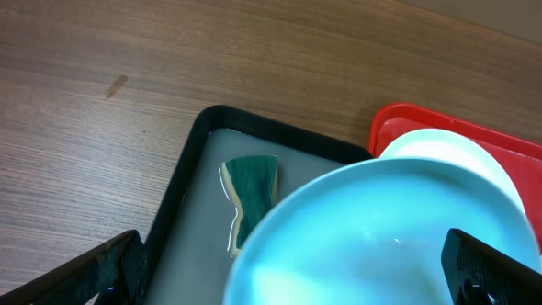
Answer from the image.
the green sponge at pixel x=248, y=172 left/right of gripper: left
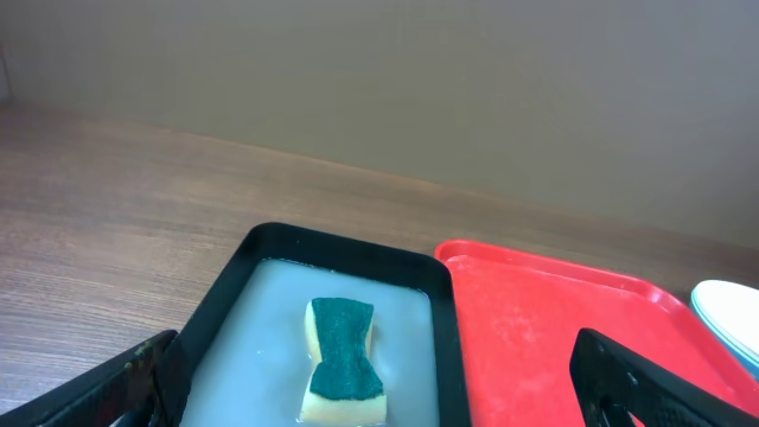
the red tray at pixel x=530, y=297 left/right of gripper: right
